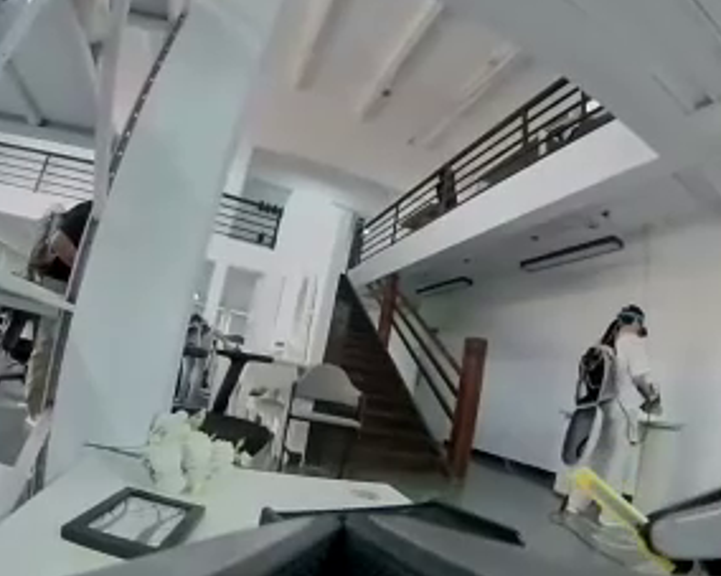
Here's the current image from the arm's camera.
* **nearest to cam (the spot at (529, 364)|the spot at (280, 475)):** the spot at (280, 475)
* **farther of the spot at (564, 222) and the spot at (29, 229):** the spot at (29, 229)
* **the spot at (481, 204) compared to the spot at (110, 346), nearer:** the spot at (110, 346)
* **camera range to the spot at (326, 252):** 3.2 m
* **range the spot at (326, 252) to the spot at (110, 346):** 2.6 m
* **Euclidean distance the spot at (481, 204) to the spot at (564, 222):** 0.9 m
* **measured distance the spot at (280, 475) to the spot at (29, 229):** 5.7 m
